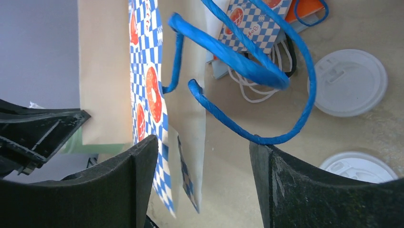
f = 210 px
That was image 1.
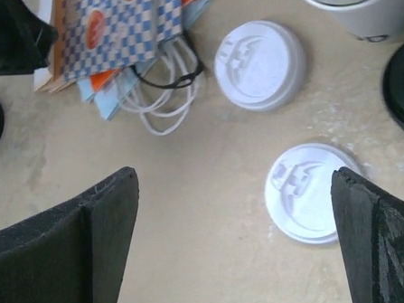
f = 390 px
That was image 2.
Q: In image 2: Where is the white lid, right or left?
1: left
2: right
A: 2
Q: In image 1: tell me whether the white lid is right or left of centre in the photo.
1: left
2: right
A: 2
